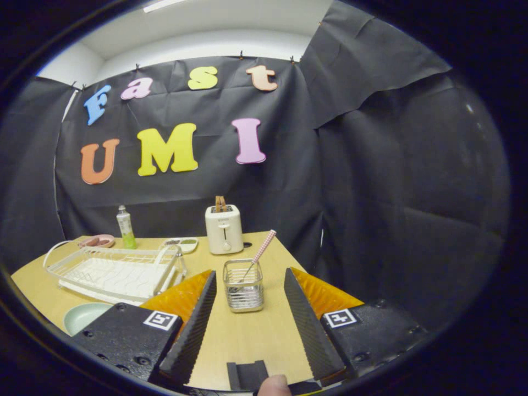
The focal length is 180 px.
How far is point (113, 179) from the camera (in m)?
0.786
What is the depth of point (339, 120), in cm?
72.0
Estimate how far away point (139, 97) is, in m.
0.744
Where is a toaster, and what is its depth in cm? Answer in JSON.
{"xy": [222, 221], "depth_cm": 59.9}
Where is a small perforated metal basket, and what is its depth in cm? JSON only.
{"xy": [242, 292], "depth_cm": 28.6}
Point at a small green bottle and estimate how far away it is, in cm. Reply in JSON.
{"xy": [122, 218], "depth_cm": 60.1}
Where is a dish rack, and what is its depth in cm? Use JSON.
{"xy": [117, 275], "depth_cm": 35.8}
